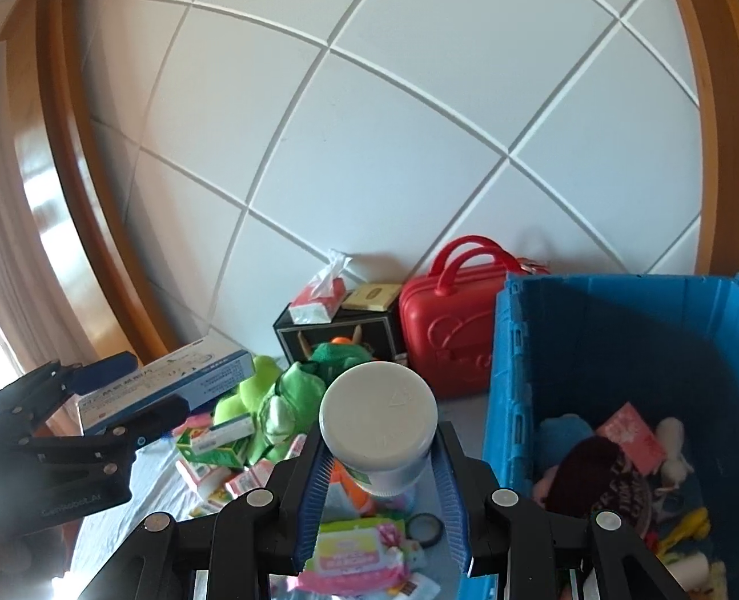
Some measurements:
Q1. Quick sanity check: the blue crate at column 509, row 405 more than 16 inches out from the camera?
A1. No.

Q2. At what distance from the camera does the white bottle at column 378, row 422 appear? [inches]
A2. 3.7 inches.

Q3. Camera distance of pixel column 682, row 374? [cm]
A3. 39.6 centimeters.

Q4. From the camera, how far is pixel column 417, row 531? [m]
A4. 0.435 meters.

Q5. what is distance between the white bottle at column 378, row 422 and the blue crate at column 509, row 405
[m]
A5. 0.211 meters.

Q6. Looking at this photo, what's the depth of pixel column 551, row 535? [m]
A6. 0.056 meters.

